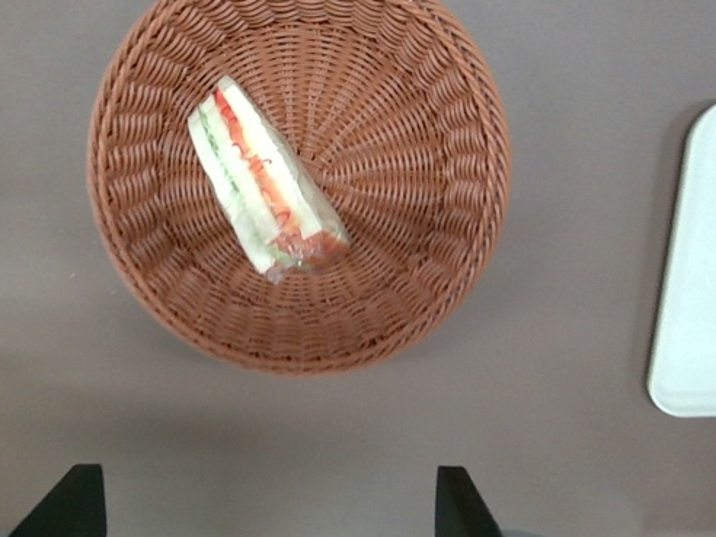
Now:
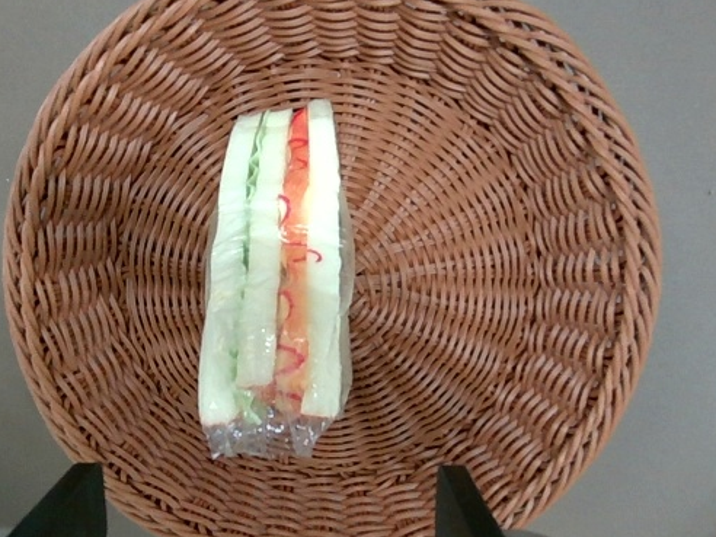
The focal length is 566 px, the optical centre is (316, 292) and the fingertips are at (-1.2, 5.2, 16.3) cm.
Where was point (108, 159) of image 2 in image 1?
[137, 191]
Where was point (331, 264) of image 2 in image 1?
[277, 159]
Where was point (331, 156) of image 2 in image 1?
[246, 105]
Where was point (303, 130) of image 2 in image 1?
[224, 101]
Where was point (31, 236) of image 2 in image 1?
[128, 256]
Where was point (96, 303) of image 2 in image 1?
[185, 275]
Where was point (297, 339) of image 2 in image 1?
[281, 205]
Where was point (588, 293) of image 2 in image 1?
[467, 128]
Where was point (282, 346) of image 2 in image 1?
[277, 214]
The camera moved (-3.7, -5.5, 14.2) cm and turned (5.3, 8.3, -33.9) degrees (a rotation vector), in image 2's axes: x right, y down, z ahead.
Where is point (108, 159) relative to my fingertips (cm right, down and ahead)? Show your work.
Match in image 1: (137, 191)
Lens distortion: small
Corrected for the turn = (137, 191) rotated by (-5.3, -8.3, 33.9) degrees = (128, 129)
Disparity in y = 129 − 159 = -30 px
Pixels from centre = 129 − 292 = -163 px
Depth = (focal length × move down − pixels from centre × move ahead) ÷ disparity = (566 × (-5.5) − (-163) × 14.2) ÷ (-30) = (-3113 − (-2314.6)) ÷ (-30) = -798.4 ÷ (-30) = 26.6 cm
Right of the camera = (x − centre x) × depth ÷ focal length = (108 − 316) × 26.6 ÷ 566 = -9.8 cm
Down from the camera = (y − centre y) × depth ÷ focal length = (159 − 292) × 26.6 ÷ 566 = -6.3 cm
Offset = (right, down, depth) − fingertips = (-9.8, -6.3, 26.6) − (-1.2, 5.2, 16.3) = (-8.6, -11.5, 10.3) cm
Between the fingers? no
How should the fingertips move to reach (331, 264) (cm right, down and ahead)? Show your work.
Match in image 1: (277, 159)
Lens distortion: small
Corrected for the turn = (277, 159) rotated by (-5.3, -8.3, 33.9) degrees = (265, 187)
Disparity in y = 187 − 264 = -77 px
Pixels from centre = 187 − 292 = -105 px
Depth = (focal length × move down − pixels from centre × move ahead) ÷ disparity = (566 × (-5.5) − (-105) × 14.2) ÷ (-77) = (-3113 − (-1491)) ÷ (-77) = -1622 ÷ (-77) = 21.1 cm
Right of the camera = (x − centre x) × depth ÷ focal length = (331 − 316) × 21.1 ÷ 566 = 0.6 cm
Down from the camera = (y − centre y) × depth ÷ focal length = (264 − 292) × 21.1 ÷ 566 = -1.0 cm
Offset = (right, down, depth) − fingertips = (0.6, -1.0, 21.1) − (-1.2, 5.2, 16.3) = (1.8, -6.2, 4.8) cm
Between the fingers? no
